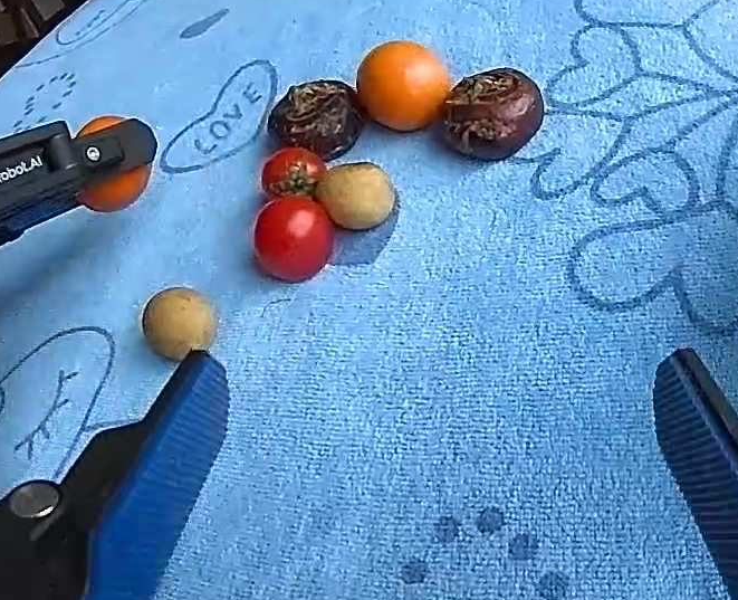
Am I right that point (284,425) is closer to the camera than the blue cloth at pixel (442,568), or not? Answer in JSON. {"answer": false}
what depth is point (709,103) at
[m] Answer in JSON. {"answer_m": 0.22}
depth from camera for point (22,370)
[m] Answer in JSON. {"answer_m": 0.27}
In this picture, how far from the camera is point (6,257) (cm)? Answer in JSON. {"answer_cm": 33}
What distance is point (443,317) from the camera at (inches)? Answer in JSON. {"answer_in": 8}
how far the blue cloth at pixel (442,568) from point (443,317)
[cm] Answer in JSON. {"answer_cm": 8}
